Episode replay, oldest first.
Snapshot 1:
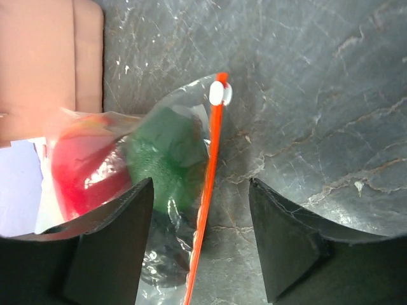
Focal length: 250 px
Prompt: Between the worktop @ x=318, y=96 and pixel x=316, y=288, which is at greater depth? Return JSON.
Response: {"answer": "worktop @ x=318, y=96"}

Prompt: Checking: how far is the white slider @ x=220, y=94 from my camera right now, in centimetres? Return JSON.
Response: {"answer_cm": 16.3}

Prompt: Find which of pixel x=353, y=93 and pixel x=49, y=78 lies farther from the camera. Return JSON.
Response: {"answer": "pixel x=49, y=78"}

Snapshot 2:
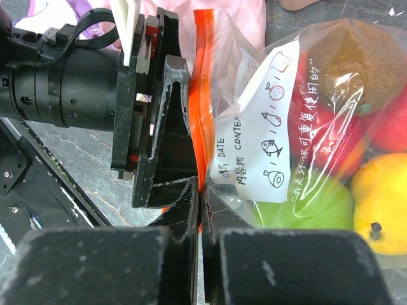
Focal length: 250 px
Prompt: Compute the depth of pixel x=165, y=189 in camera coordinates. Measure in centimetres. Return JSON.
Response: {"answer_cm": 16.8}

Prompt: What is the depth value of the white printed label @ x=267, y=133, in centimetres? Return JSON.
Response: {"answer_cm": 13.5}

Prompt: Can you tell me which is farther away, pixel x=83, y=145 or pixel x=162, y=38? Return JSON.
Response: {"answer": "pixel x=83, y=145"}

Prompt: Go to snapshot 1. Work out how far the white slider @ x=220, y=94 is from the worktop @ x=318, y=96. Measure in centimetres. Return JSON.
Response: {"answer_cm": 5.9}

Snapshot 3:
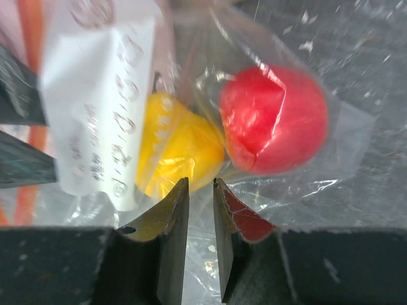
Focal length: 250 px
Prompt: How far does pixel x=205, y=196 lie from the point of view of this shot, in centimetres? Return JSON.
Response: {"answer_cm": 23.5}

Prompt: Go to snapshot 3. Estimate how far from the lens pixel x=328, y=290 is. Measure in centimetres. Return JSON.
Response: {"answer_cm": 3.0}

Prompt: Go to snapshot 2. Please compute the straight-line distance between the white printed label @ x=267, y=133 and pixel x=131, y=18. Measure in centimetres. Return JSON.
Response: {"answer_cm": 8.9}

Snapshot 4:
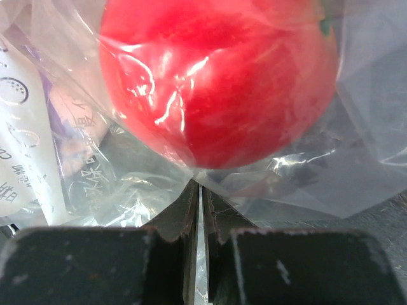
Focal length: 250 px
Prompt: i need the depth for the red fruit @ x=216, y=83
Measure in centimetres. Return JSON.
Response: {"answer_cm": 7.6}

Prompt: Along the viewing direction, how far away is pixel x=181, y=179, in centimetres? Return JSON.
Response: {"answer_cm": 15.8}

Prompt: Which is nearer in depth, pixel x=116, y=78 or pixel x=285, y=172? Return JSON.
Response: {"answer": "pixel x=116, y=78"}

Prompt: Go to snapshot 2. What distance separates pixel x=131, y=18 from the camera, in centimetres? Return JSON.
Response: {"answer_cm": 11.4}

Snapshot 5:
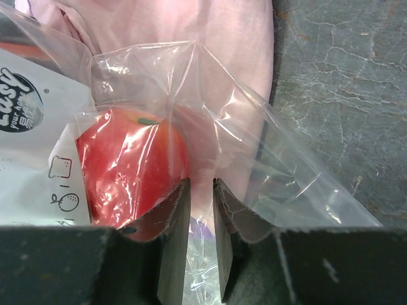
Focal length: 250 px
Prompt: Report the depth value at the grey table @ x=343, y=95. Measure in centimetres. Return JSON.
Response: {"answer_cm": 12.6}

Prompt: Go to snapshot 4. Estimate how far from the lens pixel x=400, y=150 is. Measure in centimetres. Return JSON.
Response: {"answer_cm": 10.7}

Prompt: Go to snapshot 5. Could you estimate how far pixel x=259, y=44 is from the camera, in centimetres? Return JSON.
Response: {"answer_cm": 13.4}

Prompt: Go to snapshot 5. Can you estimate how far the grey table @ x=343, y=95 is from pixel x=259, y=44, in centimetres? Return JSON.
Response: {"answer_cm": 5.1}

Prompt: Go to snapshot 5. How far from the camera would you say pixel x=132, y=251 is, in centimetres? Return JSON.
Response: {"answer_cm": 4.1}

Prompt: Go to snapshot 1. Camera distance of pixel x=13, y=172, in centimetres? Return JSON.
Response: {"answer_cm": 75.7}

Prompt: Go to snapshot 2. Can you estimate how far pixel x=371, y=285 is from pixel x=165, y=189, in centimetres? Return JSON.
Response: {"answer_cm": 14.6}

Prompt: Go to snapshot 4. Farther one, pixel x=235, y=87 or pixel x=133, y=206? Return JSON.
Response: {"answer": "pixel x=133, y=206"}

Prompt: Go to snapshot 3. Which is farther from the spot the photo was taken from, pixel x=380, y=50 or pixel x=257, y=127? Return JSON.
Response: {"answer": "pixel x=380, y=50"}

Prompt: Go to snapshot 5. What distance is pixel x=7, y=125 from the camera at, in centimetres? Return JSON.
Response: {"answer_cm": 12.0}

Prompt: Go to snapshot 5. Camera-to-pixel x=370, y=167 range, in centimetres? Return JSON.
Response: {"answer_cm": 12.2}

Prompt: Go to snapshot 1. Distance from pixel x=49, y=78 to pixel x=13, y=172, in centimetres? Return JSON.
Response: {"answer_cm": 63.0}

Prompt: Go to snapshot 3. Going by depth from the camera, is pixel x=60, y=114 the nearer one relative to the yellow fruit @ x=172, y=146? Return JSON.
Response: {"answer": true}

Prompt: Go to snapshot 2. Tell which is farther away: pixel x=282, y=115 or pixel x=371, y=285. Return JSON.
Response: {"answer": "pixel x=282, y=115"}

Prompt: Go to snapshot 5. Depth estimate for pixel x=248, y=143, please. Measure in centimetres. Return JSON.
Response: {"answer_cm": 15.3}

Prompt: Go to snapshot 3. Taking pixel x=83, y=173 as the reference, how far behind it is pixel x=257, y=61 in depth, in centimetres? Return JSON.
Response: {"answer_cm": 7.8}

